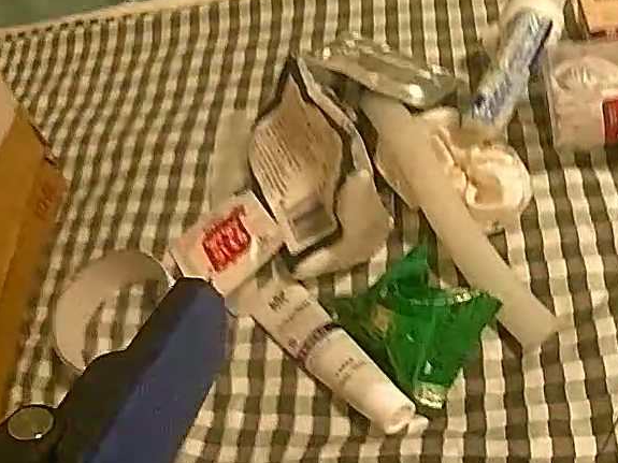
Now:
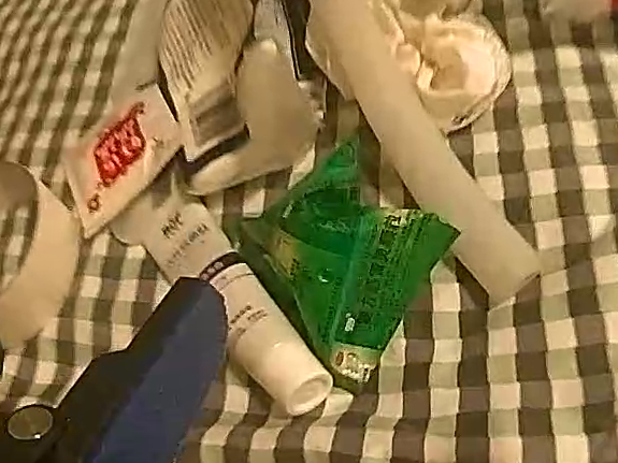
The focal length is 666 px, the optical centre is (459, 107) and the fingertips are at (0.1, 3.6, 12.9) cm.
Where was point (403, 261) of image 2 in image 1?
[464, 325]
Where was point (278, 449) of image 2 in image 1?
[381, 456]
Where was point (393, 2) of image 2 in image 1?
[445, 137]
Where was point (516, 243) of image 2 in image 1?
[540, 310]
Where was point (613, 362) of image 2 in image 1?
[610, 388]
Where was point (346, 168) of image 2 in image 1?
[421, 261]
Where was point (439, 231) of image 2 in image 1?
[488, 304]
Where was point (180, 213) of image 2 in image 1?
[283, 292]
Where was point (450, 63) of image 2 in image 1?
[490, 184]
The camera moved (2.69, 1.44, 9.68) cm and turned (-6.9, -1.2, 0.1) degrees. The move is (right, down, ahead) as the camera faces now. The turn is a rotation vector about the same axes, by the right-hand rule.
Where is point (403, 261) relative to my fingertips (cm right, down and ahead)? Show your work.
In image 1: (464, 325)
Lens distortion: small
Without the rotation = (464, 325) rotated by (6.9, 1.2, -0.1) degrees = (478, 239)
Disparity in x = 478 − 403 = 75 px
Pixels from centre = 478 − 459 = 19 px
Depth = (focal length × move right − pixels from centre × move ahead) / disparity = (666 × 2.69 − 19 × 9.68) / 75 = (1791.54 − 183.92) / 75 = 1607.62 / 75 = 21.4 cm
Right of the camera ≈ -1.9 cm
Down from the camera ≈ 5.1 cm
Offset = (right, down, depth) − fingertips = (-1.9, 5.1, 21.4) − (0.1, 3.6, 12.9) = (-2.0, 1.5, 8.5) cm
Between the fingers? no
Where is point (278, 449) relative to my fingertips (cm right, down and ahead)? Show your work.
In image 1: (381, 456)
Lens distortion: too large to triangulate
Depth ≈ 17.8 cm
Right of the camera ≈ -5.5 cm
Down from the camera ≈ 10.4 cm
Offset = (right, down, depth) − fingertips = (-5.5, 10.4, 17.8) − (0.1, 3.6, 12.9) = (-5.6, 6.8, 4.9) cm
Between the fingers? no
